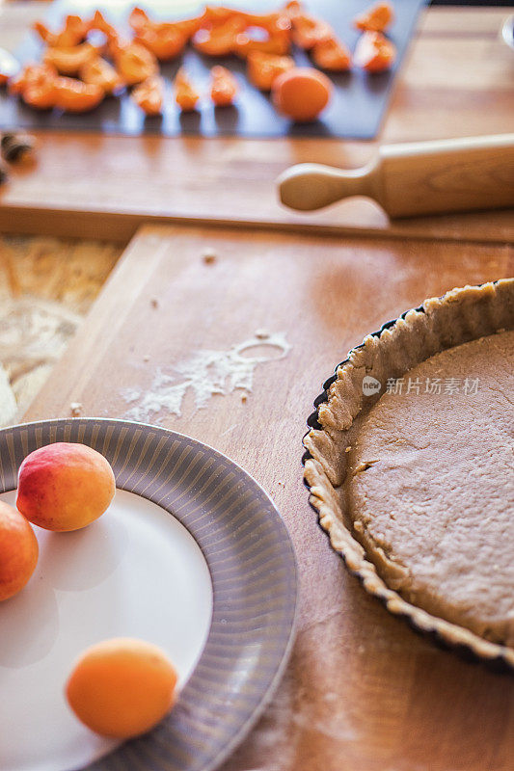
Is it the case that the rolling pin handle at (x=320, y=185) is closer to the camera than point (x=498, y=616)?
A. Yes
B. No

B.

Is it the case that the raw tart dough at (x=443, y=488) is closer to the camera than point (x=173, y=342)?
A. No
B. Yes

B.

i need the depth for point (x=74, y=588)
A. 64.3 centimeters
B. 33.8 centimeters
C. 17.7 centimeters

A.

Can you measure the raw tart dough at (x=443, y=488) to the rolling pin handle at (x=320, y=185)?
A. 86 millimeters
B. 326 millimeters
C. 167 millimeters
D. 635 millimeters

B.

